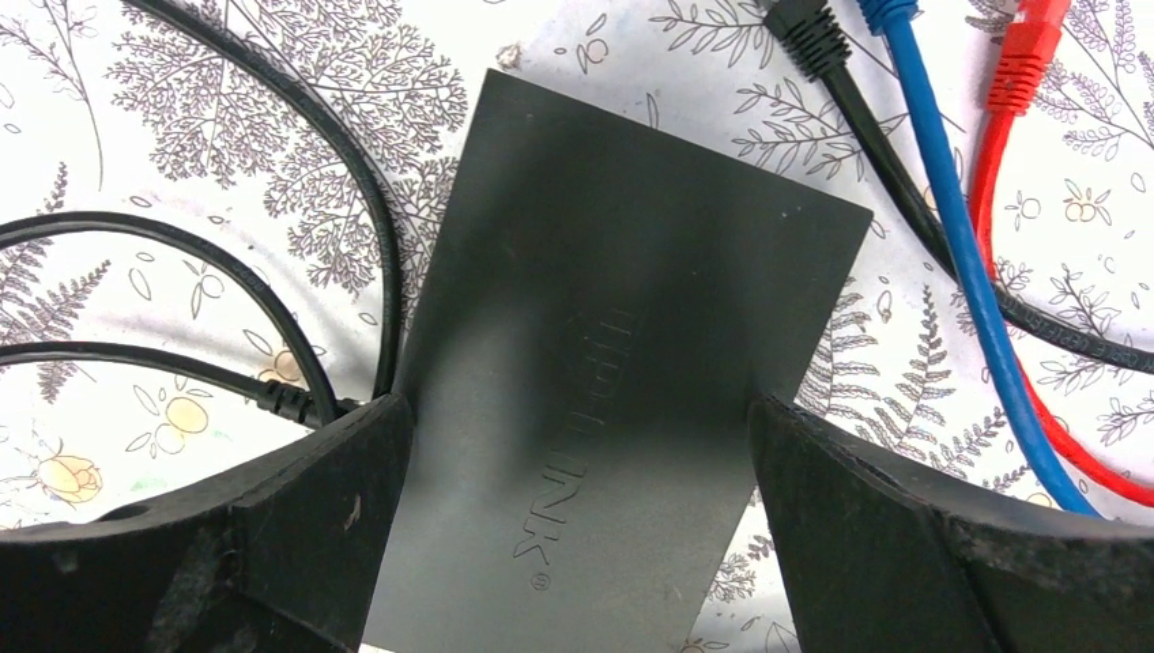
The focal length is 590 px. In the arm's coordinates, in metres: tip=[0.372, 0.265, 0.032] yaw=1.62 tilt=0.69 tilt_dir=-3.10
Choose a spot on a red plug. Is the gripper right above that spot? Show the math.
Red plug: at (1032, 40)
Spot straight below the gripper: (579, 405)
Gap right in the image ~ 0.116 m
Gap up in the image ~ 0.090 m
Image right, in the arm's axes = (cos(yaw), sin(yaw)) = (cos(1.62), sin(1.62)) = (-0.049, 0.999)
Image up, in the arm's axes = (-sin(yaw), cos(yaw)) = (-0.999, -0.049)
Move = gap right * image right + gap up * image up = 0.116 * (-0.049, 0.999) + 0.090 * (-0.999, -0.049) = (-0.096, 0.111) m
Goal = tip + move = (0.372, 0.265) + (-0.096, 0.111) = (0.276, 0.376) m
Length of the move = sqrt((-0.096)**2 + 0.111**2) = 0.147 m
Lined up (within 0.02 m)? 0.147 >= 0.02, so no
